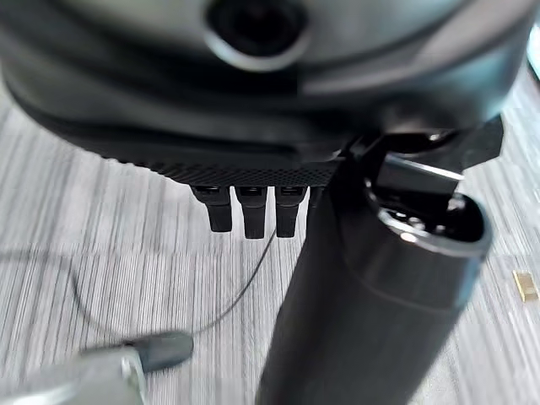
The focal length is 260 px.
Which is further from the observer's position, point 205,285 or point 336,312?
point 205,285

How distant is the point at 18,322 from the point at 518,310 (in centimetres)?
126.2

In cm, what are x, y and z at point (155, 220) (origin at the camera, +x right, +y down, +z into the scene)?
(-30.4, 2.0, 61.5)

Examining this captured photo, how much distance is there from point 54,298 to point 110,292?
105 mm

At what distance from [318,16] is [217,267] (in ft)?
1.940

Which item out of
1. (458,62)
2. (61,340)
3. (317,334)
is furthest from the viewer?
(61,340)

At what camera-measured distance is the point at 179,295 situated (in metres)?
0.559

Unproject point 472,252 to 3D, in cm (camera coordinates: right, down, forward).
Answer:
(3.9, 0.8, 5.3)

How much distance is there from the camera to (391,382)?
6.8 centimetres

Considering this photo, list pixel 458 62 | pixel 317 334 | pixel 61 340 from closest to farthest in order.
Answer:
pixel 458 62 → pixel 317 334 → pixel 61 340

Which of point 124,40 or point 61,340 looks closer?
point 124,40

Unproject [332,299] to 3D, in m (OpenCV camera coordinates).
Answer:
(0.013, 0.022, 0.065)

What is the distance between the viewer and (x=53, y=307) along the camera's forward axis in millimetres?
515

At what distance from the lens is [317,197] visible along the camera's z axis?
0.352 feet

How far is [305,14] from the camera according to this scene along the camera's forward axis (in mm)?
41

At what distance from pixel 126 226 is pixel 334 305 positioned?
2.157ft

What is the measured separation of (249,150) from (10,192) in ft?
2.764

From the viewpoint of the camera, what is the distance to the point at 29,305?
51.2cm

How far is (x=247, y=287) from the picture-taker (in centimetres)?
58.3

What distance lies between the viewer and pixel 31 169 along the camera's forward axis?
2.080ft

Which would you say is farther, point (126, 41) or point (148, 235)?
point (148, 235)

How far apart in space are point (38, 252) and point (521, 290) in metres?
1.305

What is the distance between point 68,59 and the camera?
0.164ft
